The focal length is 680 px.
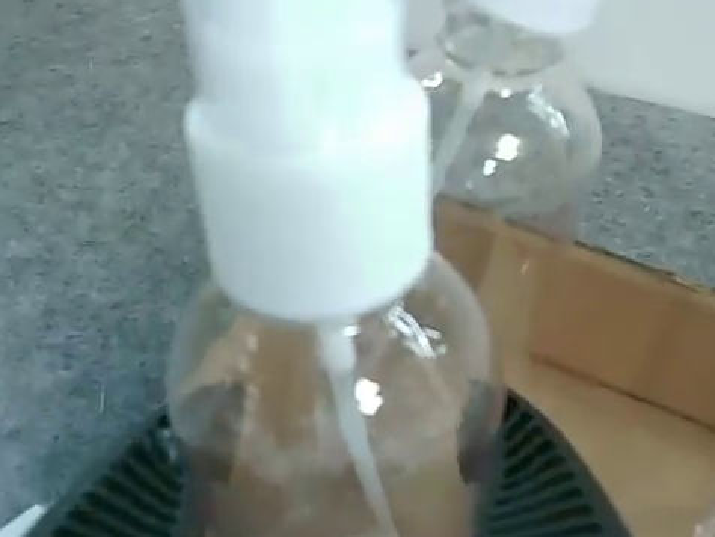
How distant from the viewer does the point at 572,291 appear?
0.553 feet

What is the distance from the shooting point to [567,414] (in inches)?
6.93

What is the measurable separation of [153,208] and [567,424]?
0.14 meters

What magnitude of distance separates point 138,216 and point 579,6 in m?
0.17

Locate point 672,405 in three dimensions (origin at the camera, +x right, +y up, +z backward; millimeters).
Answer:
(78, -34, -174)

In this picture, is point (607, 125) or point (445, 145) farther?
point (607, 125)

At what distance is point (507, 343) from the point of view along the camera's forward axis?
0.18 meters

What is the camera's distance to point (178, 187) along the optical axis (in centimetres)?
23.4

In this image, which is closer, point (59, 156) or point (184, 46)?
point (59, 156)

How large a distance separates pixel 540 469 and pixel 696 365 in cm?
8.3

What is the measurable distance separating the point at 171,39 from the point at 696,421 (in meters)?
0.25

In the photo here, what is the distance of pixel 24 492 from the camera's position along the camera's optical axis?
15.8cm

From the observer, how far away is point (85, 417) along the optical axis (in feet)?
0.56

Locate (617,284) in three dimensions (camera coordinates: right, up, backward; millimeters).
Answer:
(61, -4, -162)

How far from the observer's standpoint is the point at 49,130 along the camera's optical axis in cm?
25.4

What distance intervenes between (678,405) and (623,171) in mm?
103

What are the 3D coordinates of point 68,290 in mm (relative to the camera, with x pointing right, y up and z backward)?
(-86, -7, -200)

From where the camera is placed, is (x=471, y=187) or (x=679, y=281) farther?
(x=679, y=281)

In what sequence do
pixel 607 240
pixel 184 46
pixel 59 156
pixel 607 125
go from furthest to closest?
pixel 184 46
pixel 607 125
pixel 59 156
pixel 607 240

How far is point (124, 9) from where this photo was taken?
1.046 ft

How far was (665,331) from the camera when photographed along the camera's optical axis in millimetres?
163

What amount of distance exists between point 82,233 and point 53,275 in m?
0.02

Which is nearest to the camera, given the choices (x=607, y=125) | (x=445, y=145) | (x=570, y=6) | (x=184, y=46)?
(x=570, y=6)
